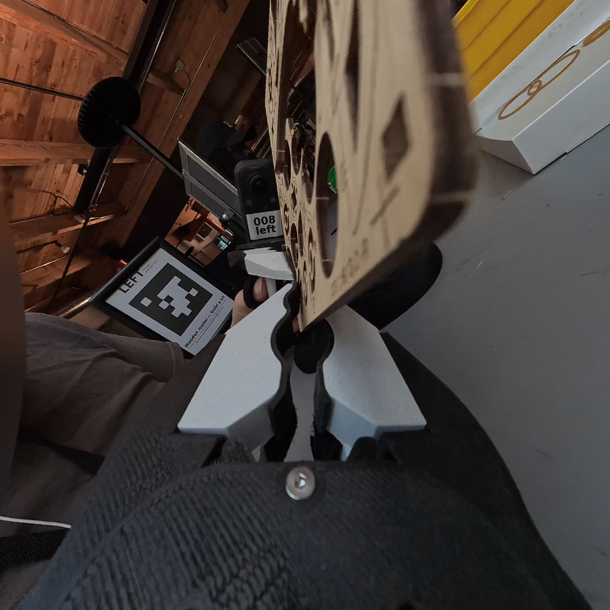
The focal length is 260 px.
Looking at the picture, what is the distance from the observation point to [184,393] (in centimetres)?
7.3

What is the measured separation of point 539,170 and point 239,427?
25.6 cm

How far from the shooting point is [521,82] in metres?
0.283

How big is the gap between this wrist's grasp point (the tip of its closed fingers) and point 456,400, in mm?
101

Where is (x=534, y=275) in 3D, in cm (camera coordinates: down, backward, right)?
(-1.6, -13.9, 12.4)

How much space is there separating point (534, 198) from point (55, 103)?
448.9 cm

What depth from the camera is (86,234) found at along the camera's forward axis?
4855 millimetres

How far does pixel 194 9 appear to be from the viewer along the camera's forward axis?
3563mm

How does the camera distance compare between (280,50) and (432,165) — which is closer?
(432,165)

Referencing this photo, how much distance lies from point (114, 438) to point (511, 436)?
0.329 m

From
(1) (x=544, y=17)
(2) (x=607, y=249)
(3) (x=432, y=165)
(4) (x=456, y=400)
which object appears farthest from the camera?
(1) (x=544, y=17)

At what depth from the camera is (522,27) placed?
10.80 inches

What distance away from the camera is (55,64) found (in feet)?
8.428

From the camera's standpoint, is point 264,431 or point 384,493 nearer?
point 384,493

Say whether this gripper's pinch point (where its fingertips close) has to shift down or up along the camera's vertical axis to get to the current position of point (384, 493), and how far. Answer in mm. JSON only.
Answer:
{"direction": "down", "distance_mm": 49}

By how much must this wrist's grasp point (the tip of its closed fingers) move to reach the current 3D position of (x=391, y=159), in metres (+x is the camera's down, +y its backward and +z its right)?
(-0.006, 0.120, 0.013)

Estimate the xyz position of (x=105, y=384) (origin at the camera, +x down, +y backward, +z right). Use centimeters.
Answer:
(9.2, -29.4, -22.9)

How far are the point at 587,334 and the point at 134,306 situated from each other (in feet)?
2.570

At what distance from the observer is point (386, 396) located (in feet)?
0.236

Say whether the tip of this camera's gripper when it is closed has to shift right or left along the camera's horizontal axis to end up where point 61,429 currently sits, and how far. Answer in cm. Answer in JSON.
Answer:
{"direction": "left", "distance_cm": 22.9}

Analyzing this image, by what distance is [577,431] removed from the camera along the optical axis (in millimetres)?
89

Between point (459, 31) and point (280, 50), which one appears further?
point (459, 31)

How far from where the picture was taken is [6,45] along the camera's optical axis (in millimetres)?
2177

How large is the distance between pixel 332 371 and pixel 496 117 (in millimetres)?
389

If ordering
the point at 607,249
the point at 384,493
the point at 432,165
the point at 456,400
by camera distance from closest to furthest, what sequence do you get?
the point at 432,165 → the point at 384,493 → the point at 456,400 → the point at 607,249

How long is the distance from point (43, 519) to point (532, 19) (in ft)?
2.112

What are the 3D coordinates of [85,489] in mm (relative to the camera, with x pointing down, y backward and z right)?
(157, -218, -187)
